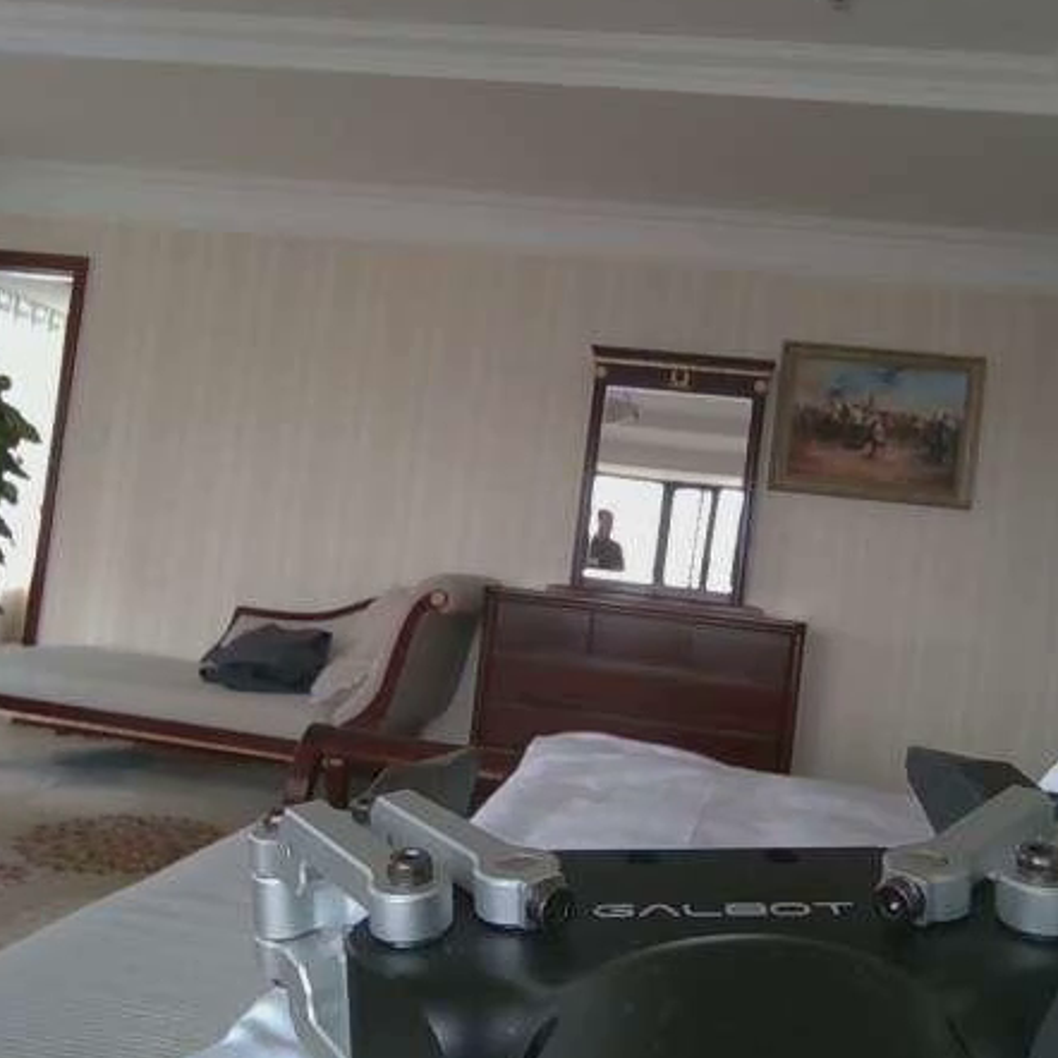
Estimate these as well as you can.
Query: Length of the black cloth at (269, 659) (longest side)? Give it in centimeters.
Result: About 44.1 cm
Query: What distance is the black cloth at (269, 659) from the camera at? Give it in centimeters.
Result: About 335.7 cm
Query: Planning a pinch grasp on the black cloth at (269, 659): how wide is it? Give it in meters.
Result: About 0.248 m
